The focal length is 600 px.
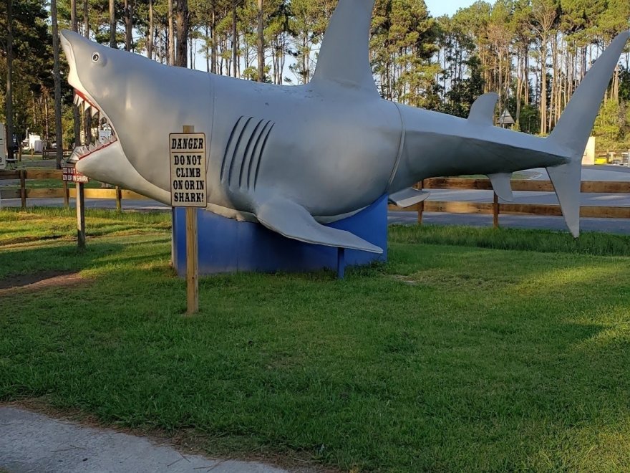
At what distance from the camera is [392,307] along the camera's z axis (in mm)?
5828

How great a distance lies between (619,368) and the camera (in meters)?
4.15

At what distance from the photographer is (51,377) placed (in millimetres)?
3986

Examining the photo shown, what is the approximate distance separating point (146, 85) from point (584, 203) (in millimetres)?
14363

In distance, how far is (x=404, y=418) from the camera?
10.9 feet

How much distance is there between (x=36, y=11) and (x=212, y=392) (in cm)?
4114

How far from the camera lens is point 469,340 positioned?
15.7 ft

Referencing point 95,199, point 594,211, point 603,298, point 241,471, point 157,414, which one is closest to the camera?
point 241,471

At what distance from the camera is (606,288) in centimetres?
659

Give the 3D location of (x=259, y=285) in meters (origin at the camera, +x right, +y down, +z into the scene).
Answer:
(-0.63, 0.55, 6.74)

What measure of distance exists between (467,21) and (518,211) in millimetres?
65084

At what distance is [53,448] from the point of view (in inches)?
122

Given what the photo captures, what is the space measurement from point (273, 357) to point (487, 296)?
9.55ft

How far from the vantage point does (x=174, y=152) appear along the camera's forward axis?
5496 millimetres

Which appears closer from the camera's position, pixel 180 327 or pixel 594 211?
pixel 180 327

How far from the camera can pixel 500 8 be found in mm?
68500

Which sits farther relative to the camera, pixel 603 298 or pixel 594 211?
pixel 594 211

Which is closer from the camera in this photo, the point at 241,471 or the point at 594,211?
the point at 241,471

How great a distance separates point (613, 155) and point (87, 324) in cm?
5516

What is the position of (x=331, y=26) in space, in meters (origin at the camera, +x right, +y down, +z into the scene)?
(0.19, -2.41, 6.84)

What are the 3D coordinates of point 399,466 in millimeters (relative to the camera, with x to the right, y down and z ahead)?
(400, 1091, 2834)

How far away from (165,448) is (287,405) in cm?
75

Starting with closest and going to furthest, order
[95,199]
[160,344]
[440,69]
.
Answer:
[160,344]
[95,199]
[440,69]
